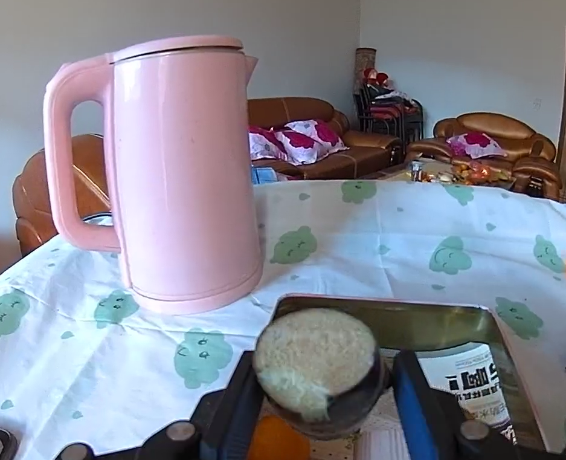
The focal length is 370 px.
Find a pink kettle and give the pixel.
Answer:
(182, 174)

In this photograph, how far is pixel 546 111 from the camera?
10.540 feet

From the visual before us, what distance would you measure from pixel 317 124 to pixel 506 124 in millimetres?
2009

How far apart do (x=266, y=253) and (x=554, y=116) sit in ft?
14.09

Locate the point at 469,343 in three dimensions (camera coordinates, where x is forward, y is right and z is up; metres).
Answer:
(0.226, 0.130, -0.078)

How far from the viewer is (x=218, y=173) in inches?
11.85

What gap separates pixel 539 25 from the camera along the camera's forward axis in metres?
2.94

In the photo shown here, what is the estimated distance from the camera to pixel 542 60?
10.062ft

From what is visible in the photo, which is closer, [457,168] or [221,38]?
[221,38]

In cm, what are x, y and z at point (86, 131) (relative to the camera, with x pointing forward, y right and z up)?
(211.1, -128.7, 65.9)

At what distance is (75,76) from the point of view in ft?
0.79

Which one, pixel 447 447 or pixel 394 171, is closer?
pixel 447 447

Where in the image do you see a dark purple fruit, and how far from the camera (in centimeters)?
[318,373], 9.2 centimeters

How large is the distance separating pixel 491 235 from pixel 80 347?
456 millimetres

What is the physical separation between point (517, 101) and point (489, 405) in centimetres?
435.9

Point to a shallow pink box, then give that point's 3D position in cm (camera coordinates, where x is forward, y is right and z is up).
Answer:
(400, 319), at (23.6, 7.9, -6.0)

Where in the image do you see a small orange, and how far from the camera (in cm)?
(276, 452), 14.2 cm

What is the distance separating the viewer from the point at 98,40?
1.99 m

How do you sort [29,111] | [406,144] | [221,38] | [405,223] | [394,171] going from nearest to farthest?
1. [221,38]
2. [405,223]
3. [29,111]
4. [394,171]
5. [406,144]

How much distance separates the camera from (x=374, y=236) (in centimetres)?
41.0

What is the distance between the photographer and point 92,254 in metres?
0.38
